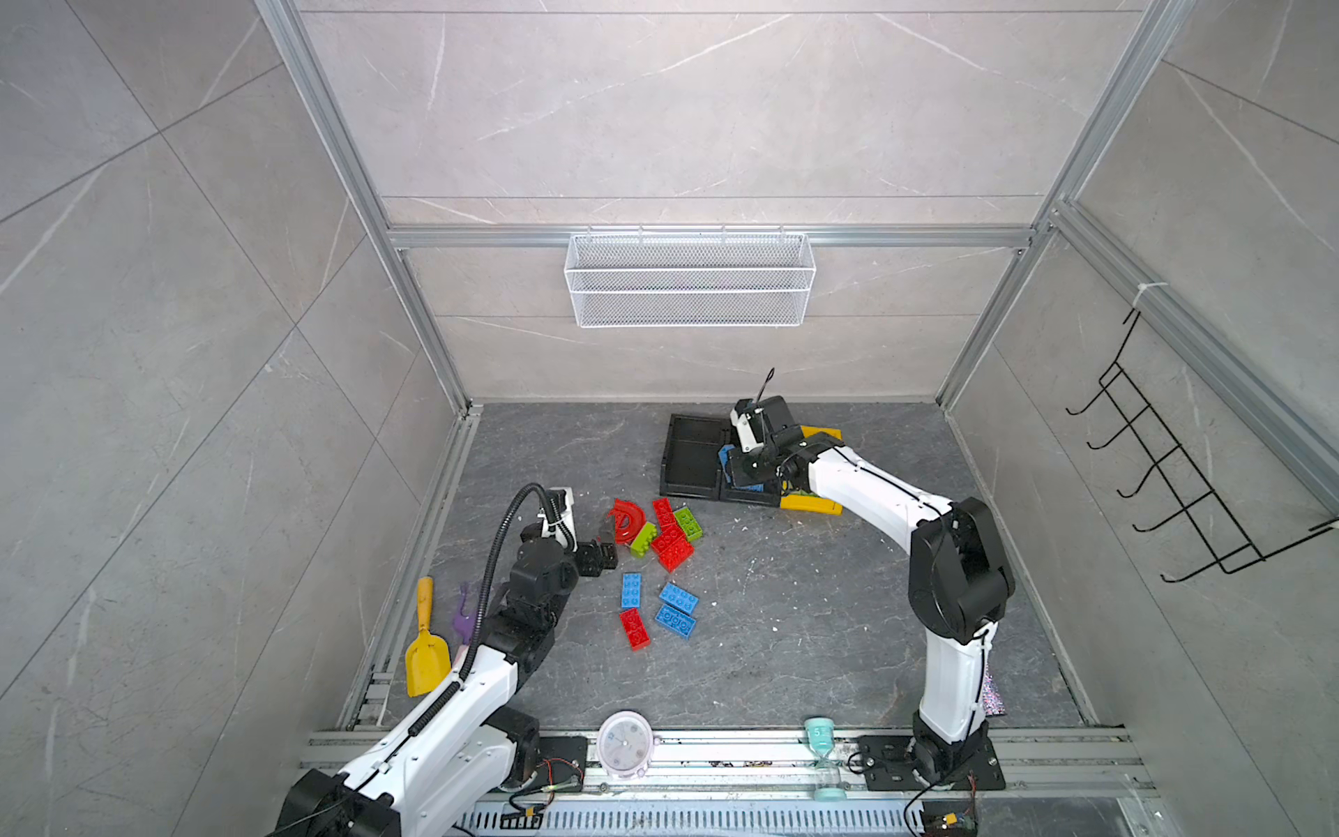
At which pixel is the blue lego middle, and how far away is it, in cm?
(671, 594), 90.5 cm
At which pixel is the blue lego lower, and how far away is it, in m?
(679, 621), 0.870 m
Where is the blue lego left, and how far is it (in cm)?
(632, 584), 91.8 cm
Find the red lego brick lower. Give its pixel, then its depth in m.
(635, 629), 0.865 m
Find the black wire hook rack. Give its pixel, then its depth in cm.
(1176, 468), 70.7 cm
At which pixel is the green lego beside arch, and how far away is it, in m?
(646, 535), 0.969 m
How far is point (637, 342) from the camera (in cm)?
113.7
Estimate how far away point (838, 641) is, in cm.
87.1
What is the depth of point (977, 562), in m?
0.551
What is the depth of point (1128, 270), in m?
0.738
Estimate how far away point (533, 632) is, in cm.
62.5
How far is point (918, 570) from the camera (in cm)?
53.5
